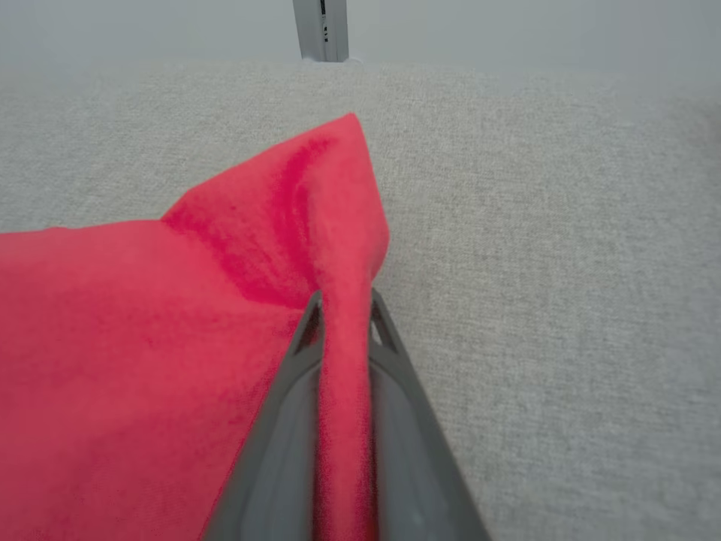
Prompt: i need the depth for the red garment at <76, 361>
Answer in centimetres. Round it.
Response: 12 centimetres.

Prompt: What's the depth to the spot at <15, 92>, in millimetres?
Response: 271 millimetres.

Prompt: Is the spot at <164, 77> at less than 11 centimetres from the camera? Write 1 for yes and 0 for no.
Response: 0

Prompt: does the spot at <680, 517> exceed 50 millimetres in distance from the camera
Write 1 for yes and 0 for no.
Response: 1

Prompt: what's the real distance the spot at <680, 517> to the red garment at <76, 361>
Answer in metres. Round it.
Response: 0.19 metres.

